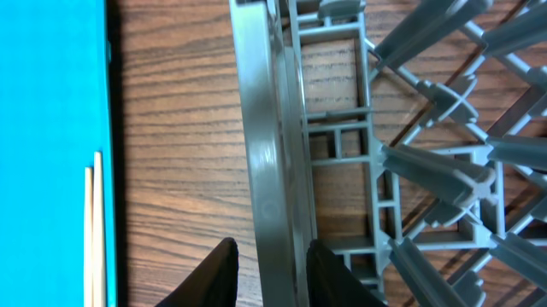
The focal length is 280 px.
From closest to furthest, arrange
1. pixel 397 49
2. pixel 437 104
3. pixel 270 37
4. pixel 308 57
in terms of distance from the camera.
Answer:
pixel 270 37 → pixel 397 49 → pixel 437 104 → pixel 308 57

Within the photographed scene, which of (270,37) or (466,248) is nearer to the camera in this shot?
(270,37)

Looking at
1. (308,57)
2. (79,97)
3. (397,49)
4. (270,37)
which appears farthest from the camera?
(79,97)

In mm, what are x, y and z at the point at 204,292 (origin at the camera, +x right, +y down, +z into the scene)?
(-15, 31, 61)

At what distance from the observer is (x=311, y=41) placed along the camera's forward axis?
0.162m

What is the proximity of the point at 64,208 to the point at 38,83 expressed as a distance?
0.090m

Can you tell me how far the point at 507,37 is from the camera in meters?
0.125

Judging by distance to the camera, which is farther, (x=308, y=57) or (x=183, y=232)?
(x=183, y=232)

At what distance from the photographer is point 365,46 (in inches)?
5.73

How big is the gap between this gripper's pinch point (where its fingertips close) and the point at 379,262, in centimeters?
8.9

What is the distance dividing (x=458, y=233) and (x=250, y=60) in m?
0.158

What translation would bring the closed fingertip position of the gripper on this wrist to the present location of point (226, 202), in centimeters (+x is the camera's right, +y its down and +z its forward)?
(-2.9, -0.2, 8.8)

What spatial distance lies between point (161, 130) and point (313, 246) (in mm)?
139

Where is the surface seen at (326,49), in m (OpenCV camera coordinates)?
(0.033, -0.061, 0.165)

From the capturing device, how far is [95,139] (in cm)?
18.9

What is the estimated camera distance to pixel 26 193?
0.660 ft

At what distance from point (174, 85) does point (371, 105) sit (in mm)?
122

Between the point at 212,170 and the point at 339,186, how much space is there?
8.2cm

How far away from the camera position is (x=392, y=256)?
148mm

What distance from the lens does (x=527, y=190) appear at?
152 mm

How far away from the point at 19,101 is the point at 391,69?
0.248m

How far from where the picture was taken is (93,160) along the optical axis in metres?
0.191

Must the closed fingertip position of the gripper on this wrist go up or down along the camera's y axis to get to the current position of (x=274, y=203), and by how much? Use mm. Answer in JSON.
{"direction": "up", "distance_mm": 21}

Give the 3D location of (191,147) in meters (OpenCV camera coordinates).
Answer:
(-0.052, -0.003, 0.183)

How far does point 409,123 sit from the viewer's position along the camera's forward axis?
0.532 feet

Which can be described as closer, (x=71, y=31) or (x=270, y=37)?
(x=270, y=37)

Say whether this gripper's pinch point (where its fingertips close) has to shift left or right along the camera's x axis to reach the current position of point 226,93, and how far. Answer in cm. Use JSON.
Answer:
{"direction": "left", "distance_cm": 2.8}
